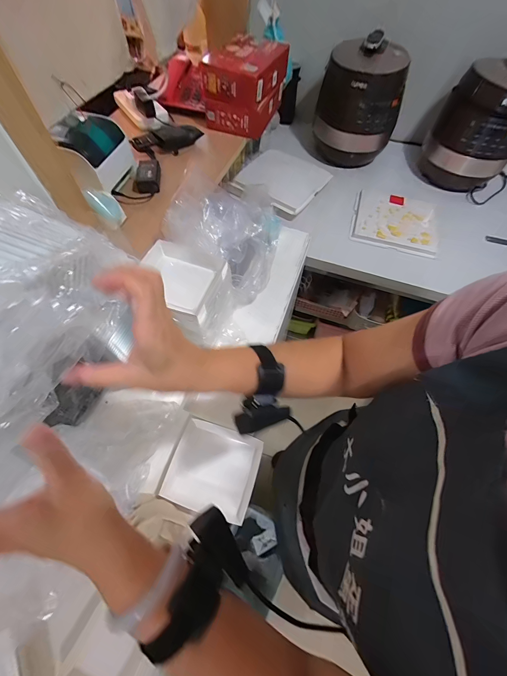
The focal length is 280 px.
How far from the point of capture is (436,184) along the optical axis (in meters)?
1.066

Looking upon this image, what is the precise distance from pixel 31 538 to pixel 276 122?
1507 mm

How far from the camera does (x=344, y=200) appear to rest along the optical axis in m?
1.004

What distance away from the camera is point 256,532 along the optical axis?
1.023 metres

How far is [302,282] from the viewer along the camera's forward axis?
116.1 centimetres

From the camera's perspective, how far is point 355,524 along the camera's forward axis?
28.6 centimetres

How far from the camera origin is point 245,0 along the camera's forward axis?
0.883 m

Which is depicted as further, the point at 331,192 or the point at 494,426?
the point at 331,192

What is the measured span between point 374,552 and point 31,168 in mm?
643

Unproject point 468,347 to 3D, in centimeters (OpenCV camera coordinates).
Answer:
(16.9, 0.8, 21.7)

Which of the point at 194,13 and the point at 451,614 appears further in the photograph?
the point at 194,13

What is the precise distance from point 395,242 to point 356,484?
837 millimetres

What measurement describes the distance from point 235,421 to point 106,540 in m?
0.163

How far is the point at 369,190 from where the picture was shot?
1087mm

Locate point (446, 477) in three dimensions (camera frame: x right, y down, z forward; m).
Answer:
(0.146, 0.105, 0.208)

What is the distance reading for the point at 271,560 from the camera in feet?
3.191

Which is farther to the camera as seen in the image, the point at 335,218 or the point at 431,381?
the point at 335,218

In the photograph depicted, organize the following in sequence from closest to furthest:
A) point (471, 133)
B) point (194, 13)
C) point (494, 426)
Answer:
point (494, 426) < point (471, 133) < point (194, 13)

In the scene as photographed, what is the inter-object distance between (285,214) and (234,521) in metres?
0.881

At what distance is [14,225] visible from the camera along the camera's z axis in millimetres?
285

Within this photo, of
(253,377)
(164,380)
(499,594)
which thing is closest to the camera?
(499,594)

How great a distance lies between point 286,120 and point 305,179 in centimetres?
39.4

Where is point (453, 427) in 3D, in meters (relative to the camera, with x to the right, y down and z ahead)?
(0.158, 0.070, 0.218)
